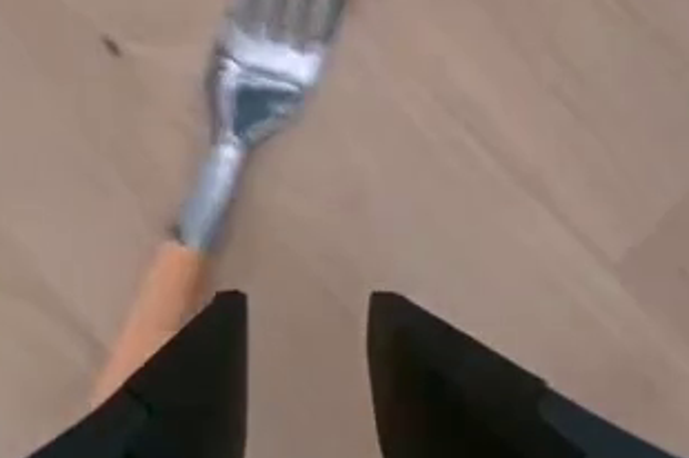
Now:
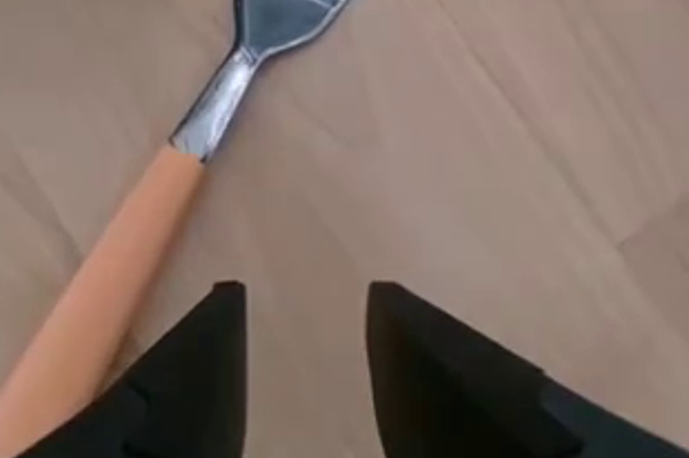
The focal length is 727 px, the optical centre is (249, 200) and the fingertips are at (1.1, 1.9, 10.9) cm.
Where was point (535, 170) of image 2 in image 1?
[519, 205]
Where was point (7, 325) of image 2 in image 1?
[42, 417]
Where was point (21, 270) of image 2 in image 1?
[52, 372]
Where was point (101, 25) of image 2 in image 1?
[91, 136]
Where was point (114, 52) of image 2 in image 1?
[107, 158]
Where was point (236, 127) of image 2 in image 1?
[232, 211]
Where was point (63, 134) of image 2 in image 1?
[73, 242]
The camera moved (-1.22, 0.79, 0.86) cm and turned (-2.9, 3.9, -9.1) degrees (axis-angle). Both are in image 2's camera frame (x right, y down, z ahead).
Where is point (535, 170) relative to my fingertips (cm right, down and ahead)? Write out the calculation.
In image 1: (519, 205)
Lens distortion: small
With the camera's turn undone = (519, 205) rotated by (2.9, -3.9, 9.1) degrees = (463, 206)
Disparity in x = 463 - 535 = -72 px
Pixels from centre = 463 - 249 = 214 px
Depth = (focal length · move right - pixels from centre · move ahead) / disparity = (727 · (-1.22) - 214 · 0.86) / (-72) = (-886.94 - 184.04) / (-72) = -1070.98 / (-72) = 14.9 cm
Right of the camera = (x - centre x) · depth / focal length = (535 - 249) · 14.9 / 727 = 5.9 cm
Down from the camera = (y - centre y) · depth / focal length = (170 - 200) · 14.9 / 727 = -0.6 cm
From the fingertips = (right, down, depth) - fingertips = (5.9, -0.6, 14.9) - (1.1, 1.9, 10.9) = (4.8, -2.5, 4.0) cm
Would closing now pinch that exact spot? no
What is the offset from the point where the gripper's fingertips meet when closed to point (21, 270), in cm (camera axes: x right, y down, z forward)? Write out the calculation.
In image 1: (52, 372)
Lens distortion: small
With the camera's turn undone = (52, 372) rotated by (2.9, -3.9, 9.1) degrees = (-22, 300)
Disparity in x = -22 - 21 = -43 px
Pixels from centre = -22 - 249 = -271 px
Depth = (focal length · move right - pixels from centre · move ahead) / disparity = (727 · (-1.22) - (-271) · 0.86) / (-43) = (-886.94 - (-233.06)) / (-43) = -653.88 / (-43) = 15.2 cm
Right of the camera = (x - centre x) · depth / focal length = (21 - 249) · 15.2 / 727 = -4.8 cm
Down from the camera = (y - centre y) · depth / focal length = (270 - 200) · 15.2 / 727 = 1.5 cm
From the fingertips = (right, down, depth) - fingertips = (-4.8, 1.5, 15.2) - (1.1, 1.9, 10.9) = (-5.9, -0.4, 4.3) cm
Would closing now pinch that exact spot? no
